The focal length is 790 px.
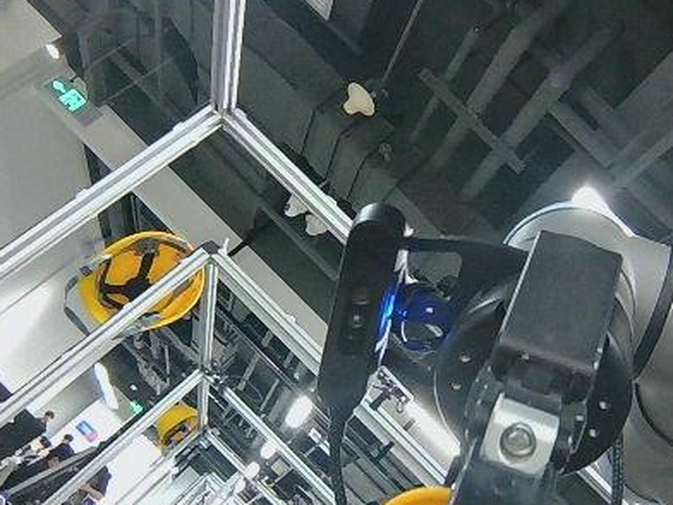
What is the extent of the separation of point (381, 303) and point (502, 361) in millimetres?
98

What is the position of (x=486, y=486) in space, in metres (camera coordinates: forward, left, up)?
(0.179, -0.035, -0.054)

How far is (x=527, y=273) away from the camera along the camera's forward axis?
22.7cm

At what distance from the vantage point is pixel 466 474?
184mm

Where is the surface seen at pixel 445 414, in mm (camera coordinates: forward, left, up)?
(288, -40, -60)

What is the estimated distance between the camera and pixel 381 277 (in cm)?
30.2

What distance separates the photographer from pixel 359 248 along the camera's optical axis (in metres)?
0.303

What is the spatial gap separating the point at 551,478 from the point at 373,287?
121 millimetres

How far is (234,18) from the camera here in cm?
106.2

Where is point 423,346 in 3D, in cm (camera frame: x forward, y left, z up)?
(28.2, -3.1, -3.4)

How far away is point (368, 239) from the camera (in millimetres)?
304

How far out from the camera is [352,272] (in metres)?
0.305

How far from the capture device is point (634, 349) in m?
0.333

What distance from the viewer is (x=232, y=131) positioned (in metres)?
1.217

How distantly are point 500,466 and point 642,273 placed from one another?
0.185 meters
